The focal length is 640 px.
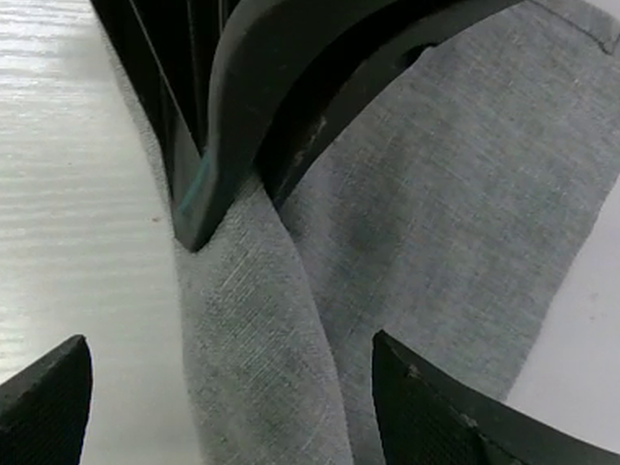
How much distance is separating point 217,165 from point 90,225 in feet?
0.233

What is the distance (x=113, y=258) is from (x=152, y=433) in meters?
0.057

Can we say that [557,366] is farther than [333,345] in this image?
Yes

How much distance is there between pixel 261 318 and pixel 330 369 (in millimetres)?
24

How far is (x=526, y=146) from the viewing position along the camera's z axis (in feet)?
0.761

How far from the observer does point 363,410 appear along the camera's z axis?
21.3 cm

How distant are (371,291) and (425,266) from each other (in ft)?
0.067

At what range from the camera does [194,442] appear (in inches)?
7.85

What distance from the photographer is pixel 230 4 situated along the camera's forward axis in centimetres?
10.3

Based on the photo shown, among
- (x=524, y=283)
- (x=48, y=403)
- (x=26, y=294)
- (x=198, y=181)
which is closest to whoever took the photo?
(x=48, y=403)

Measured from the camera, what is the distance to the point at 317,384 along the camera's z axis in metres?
0.163

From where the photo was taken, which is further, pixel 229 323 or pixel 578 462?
pixel 229 323

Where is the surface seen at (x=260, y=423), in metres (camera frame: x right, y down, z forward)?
(-0.013, 0.048, 0.159)

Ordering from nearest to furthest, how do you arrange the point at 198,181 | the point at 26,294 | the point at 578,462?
the point at 578,462
the point at 198,181
the point at 26,294

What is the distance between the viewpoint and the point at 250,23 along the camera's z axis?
0.301 feet

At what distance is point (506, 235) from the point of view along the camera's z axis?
22.9 centimetres

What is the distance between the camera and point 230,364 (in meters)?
0.160

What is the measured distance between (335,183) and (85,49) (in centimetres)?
8.9

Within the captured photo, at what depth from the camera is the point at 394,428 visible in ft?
0.428

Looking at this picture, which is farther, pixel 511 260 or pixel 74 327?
pixel 511 260

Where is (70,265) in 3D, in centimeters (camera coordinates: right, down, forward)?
(-7.3, 1.0, 18.9)

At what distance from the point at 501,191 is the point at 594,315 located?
5.8 cm

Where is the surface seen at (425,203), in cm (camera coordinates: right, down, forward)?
(3.8, -1.0, 22.0)
